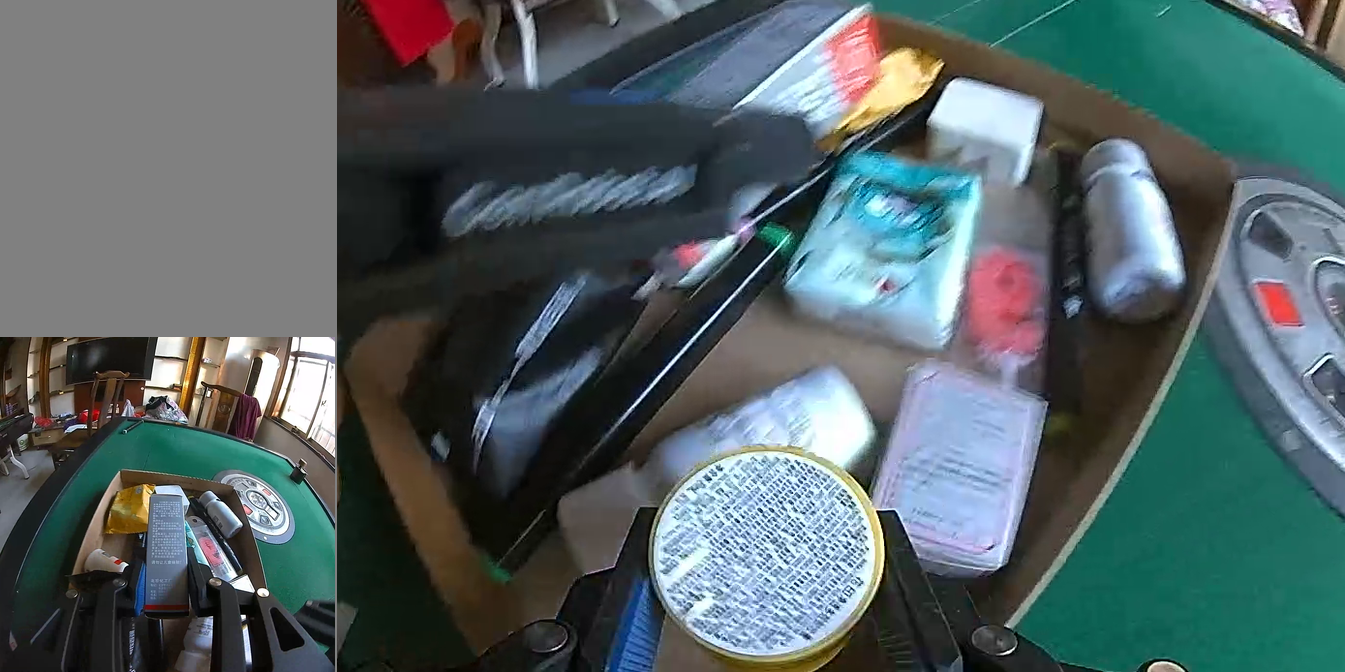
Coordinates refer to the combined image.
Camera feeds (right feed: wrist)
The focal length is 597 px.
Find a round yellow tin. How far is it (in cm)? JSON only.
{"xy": [768, 560], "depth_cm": 9.7}
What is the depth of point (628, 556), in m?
0.099
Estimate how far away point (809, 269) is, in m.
0.183
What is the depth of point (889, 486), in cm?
12.7
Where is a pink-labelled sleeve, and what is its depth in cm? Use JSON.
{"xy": [961, 463], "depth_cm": 12.8}
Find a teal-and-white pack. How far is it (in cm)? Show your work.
Location: (889, 250)
Opposite edges: (808, 229), (966, 267)
Apparent span = √((966 − 808)² + (267 − 229)²) = 163 px
True span ≈ 5.3 cm
Distance from the camera = focal length × true span / apparent span = 597 × 5.3 / 163 = 19.4 cm
